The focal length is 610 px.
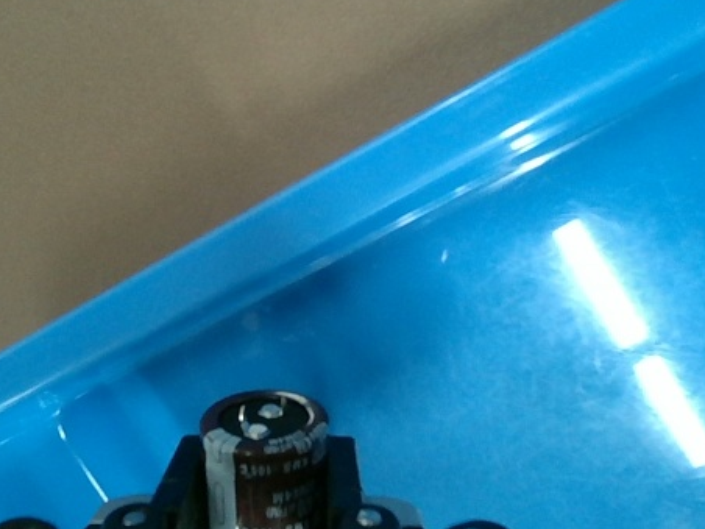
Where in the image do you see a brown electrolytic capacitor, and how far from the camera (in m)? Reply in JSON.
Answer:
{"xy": [267, 507], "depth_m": 0.128}

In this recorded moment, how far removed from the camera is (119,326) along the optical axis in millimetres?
140

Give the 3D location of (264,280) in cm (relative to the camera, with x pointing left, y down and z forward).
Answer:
(2.0, 0.4, 13.6)

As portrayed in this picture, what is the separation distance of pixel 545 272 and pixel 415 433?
57 mm

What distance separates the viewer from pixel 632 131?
14.8 cm

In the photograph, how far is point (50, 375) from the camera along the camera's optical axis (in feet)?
0.476

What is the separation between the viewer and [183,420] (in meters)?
0.177

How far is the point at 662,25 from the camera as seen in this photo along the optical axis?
11.5 cm

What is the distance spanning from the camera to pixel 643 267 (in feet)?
0.513

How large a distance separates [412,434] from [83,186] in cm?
11.6

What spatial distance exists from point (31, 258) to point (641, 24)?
0.163 metres

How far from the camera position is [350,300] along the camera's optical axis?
16.4 centimetres

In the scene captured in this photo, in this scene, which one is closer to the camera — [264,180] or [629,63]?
[629,63]

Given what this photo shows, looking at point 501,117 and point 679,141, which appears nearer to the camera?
point 501,117

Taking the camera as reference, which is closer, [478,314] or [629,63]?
[629,63]

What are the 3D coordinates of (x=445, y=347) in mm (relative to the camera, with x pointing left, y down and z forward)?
(-25, 22, 166)

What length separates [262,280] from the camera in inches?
5.36

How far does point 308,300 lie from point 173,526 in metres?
0.067
